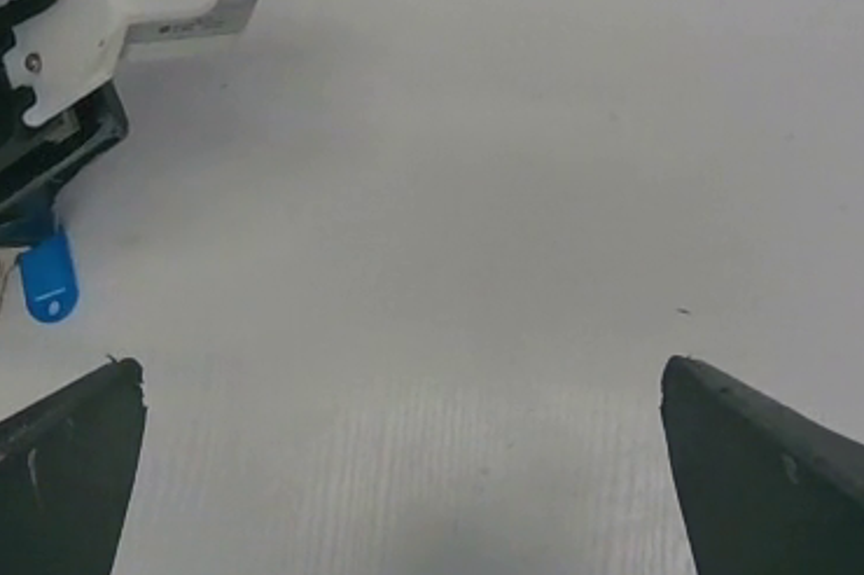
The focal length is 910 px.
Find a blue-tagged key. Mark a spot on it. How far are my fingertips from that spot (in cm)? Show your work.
Where the fingertips would meet: at (400, 379), depth ≈ 14.9 cm
Blue-tagged key: at (50, 288), depth ≈ 36.8 cm
Forward = object depth − fingertip depth = 36.8 − 14.9 = 21.9 cm
Right of the fingertips ≈ -14.4 cm
Down from the fingertips ≈ -1.1 cm
Total distance = √(forward² + right² + down²) = √(21.9² + (-14.4)² + (-1.1)²) = 26.2 cm
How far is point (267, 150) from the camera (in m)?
0.380
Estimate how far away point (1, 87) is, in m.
0.250
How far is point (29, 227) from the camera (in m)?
0.355
